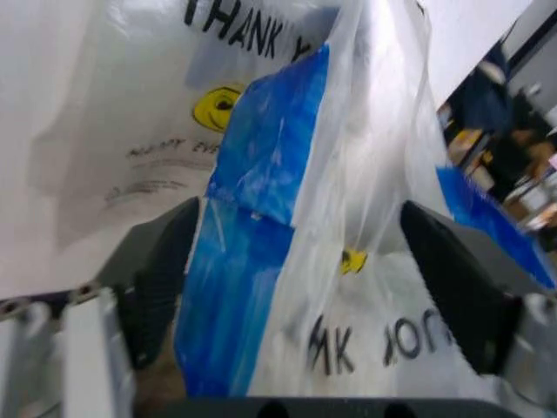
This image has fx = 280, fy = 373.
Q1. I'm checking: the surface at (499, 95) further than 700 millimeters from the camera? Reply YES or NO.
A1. YES

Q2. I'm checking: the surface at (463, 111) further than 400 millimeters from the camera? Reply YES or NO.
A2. YES

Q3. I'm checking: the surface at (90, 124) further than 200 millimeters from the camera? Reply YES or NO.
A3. YES

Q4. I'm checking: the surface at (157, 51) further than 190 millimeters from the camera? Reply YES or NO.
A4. YES

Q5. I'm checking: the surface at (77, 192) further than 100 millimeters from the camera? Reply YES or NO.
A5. YES

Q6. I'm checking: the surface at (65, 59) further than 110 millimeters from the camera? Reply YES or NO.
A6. YES

